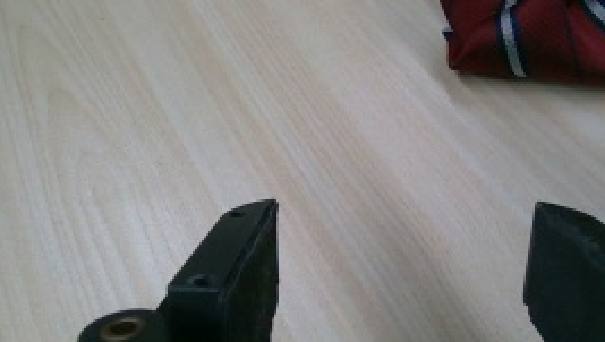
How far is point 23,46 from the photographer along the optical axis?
0.236 metres

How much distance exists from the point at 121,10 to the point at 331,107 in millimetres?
111

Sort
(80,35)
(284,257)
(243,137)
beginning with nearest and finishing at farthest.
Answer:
1. (284,257)
2. (243,137)
3. (80,35)

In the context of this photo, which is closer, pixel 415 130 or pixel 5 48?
pixel 415 130

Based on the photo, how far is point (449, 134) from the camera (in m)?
0.170

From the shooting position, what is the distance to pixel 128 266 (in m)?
0.181

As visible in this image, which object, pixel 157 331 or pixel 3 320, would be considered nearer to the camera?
pixel 157 331

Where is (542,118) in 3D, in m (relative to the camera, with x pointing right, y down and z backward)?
(0.084, -0.018, -0.164)

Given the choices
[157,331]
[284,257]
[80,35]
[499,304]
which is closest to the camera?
[157,331]

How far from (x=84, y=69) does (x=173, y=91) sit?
1.76 inches

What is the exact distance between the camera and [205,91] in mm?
202

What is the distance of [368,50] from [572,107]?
0.254 feet

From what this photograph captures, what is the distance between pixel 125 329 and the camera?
70 millimetres

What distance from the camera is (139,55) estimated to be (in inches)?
8.56

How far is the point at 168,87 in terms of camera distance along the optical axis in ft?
0.680

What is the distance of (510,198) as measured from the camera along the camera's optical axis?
0.157 metres

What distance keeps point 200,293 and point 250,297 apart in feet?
0.047

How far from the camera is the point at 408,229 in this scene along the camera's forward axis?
6.33 inches

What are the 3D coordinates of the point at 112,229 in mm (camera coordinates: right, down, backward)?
(-69, 22, -188)

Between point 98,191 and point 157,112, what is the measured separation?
0.038 meters

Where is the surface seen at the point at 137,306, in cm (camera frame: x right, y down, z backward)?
(-5.7, 4.7, -17.3)

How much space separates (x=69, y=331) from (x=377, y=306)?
10.8cm

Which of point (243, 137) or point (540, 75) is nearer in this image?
point (540, 75)
